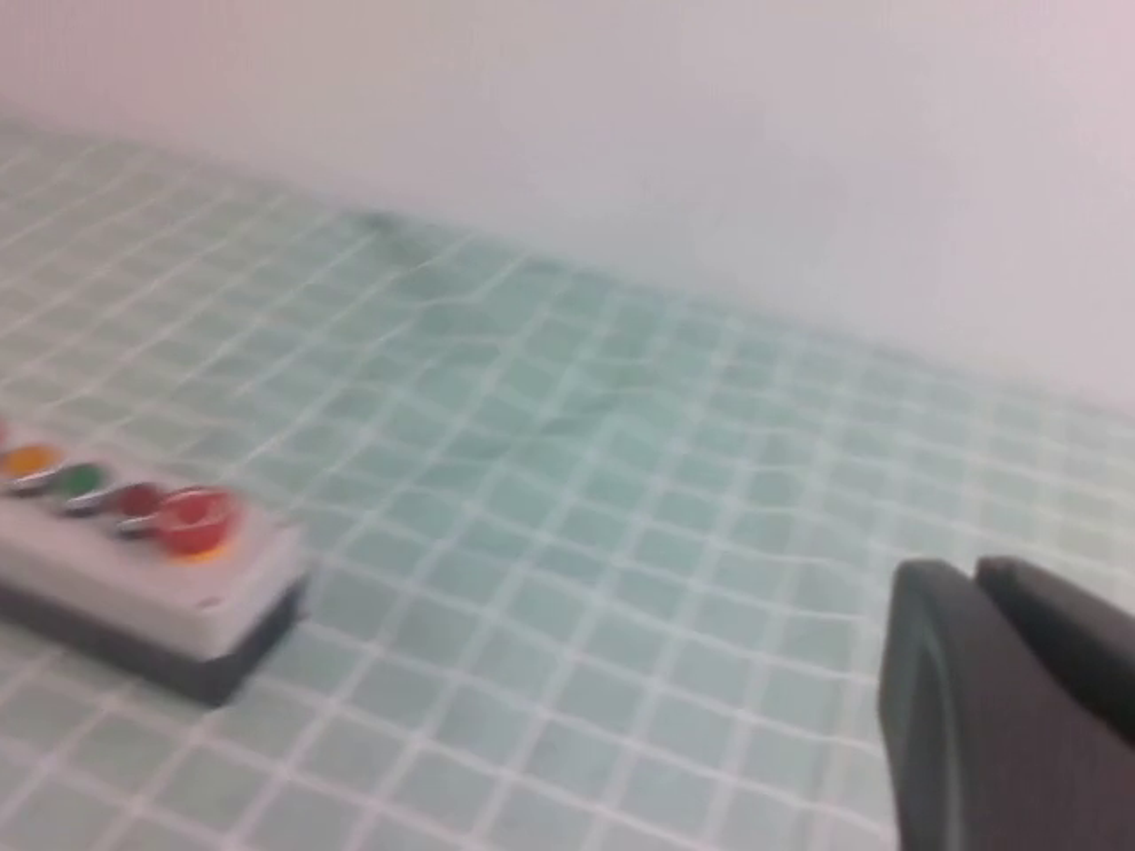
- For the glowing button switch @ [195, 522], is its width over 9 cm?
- No.
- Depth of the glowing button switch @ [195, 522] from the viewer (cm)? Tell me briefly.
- The camera is 50.0 cm from the glowing button switch @ [195, 522].
